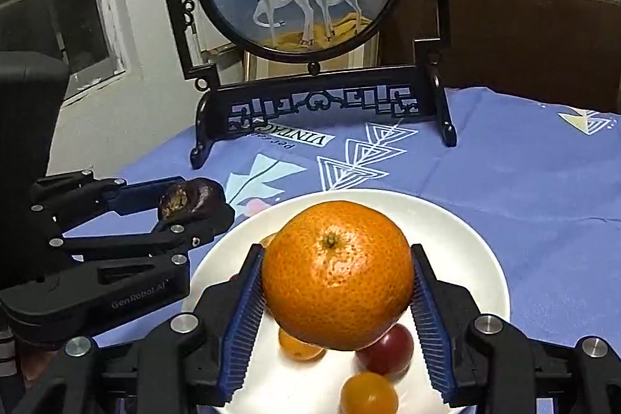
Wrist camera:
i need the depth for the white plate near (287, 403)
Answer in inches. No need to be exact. Roughly 9 in.
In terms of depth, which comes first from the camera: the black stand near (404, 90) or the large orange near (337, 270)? The large orange.
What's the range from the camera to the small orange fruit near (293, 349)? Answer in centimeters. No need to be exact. Roughly 23 cm.
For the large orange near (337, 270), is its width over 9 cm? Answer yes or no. No.
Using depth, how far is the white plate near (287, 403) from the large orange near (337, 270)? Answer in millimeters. Roughly 193 mm.
